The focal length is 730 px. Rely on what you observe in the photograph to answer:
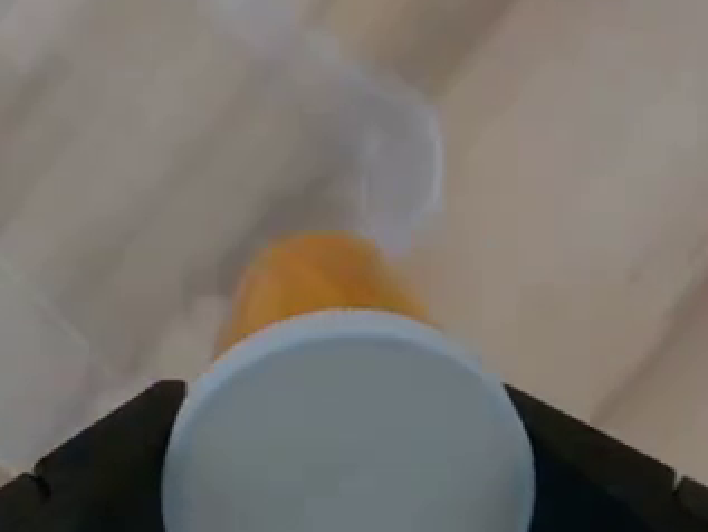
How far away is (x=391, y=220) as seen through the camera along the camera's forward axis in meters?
0.257

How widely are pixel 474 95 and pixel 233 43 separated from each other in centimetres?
8.5

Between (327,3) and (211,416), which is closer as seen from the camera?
(211,416)

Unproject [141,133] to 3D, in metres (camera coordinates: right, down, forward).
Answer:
(-0.075, -0.046, 0.249)

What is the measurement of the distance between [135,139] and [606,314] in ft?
0.579

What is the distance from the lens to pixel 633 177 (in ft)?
0.861

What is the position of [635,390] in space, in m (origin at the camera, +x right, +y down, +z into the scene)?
(0.099, 0.044, 0.267)

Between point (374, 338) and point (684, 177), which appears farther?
point (684, 177)

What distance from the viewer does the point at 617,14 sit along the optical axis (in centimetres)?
25.9

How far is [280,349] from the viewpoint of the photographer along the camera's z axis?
0.270 ft

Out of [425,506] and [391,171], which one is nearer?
[425,506]

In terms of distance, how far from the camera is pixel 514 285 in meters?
0.262

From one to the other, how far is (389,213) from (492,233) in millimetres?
37

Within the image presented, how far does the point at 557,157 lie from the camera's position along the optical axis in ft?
0.854

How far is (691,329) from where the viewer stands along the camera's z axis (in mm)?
267

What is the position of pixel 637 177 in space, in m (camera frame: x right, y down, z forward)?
(0.097, -0.030, 0.263)

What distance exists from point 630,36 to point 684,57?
20mm

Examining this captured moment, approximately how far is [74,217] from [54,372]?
57 millimetres

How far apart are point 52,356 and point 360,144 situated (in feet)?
0.439

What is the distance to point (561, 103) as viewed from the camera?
26.0 cm

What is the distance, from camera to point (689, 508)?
70 millimetres
